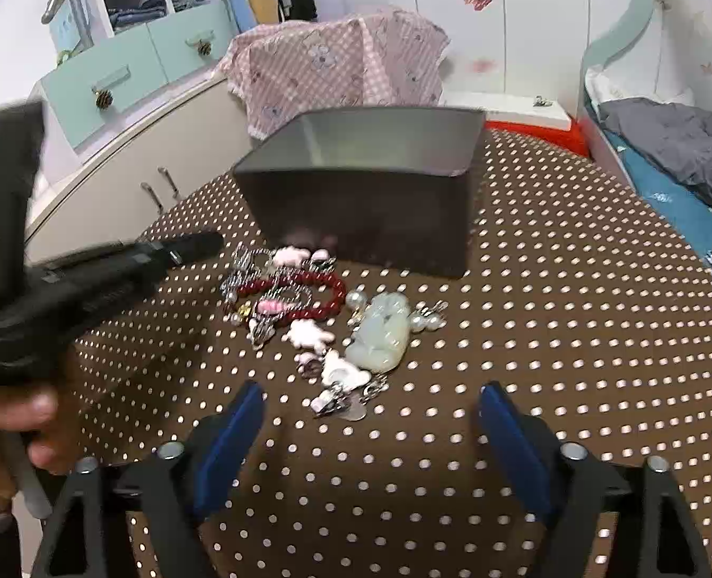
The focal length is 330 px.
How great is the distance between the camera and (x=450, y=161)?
0.459ft

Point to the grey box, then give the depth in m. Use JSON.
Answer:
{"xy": [367, 219], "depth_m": 0.173}

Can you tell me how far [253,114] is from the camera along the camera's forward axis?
0.949 m

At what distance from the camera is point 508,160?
0.252 metres

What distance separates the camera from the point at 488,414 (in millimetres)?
98

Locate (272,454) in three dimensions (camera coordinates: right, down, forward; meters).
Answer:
(-0.040, 0.076, 0.135)

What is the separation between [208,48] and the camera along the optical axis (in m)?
0.797

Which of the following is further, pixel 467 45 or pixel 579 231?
pixel 467 45

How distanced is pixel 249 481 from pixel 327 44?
998 mm

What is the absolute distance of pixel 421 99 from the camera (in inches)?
42.46

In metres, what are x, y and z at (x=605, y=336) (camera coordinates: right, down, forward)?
(0.131, 0.024, 0.135)

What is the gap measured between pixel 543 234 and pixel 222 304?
0.712 feet

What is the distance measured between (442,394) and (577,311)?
89 mm

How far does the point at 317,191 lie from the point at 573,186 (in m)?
0.204

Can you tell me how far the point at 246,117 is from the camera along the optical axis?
96.7cm

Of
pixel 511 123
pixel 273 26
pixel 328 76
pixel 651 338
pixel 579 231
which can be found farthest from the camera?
pixel 511 123

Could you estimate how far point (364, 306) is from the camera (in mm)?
176

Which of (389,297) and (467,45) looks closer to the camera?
(389,297)
